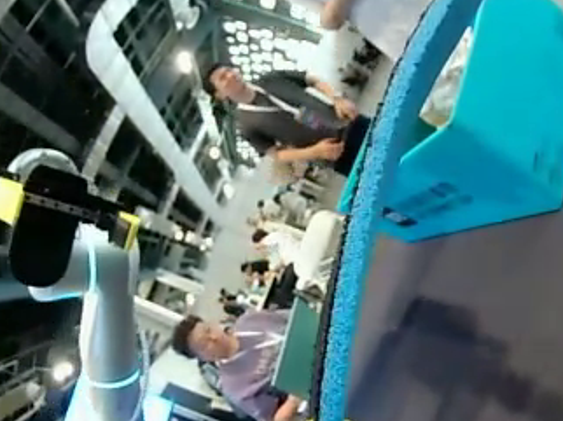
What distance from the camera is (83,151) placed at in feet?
17.19

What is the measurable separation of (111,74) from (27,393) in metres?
5.11

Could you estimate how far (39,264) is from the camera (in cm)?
29.4

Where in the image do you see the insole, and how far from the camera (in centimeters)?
(387, 158), 7.8 centimeters

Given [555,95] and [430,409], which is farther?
[430,409]

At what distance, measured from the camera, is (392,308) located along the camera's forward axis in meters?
0.56

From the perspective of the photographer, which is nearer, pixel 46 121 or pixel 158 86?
pixel 46 121

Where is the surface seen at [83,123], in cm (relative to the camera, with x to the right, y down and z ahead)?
(-311.8, -150.8, 511.7)

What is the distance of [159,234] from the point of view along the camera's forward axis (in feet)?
24.30

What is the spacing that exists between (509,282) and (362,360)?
35.1 centimetres

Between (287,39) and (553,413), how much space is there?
7.51 metres

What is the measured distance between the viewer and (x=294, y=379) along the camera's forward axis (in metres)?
1.25

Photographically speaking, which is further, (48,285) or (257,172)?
(257,172)

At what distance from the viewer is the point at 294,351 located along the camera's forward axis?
4.225ft

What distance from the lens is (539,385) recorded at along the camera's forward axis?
0.21 meters

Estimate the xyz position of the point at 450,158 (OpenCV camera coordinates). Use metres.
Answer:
(0.146, -0.052, 0.302)

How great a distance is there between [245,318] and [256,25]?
6606 millimetres

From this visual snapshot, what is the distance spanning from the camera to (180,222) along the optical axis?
7.68 m
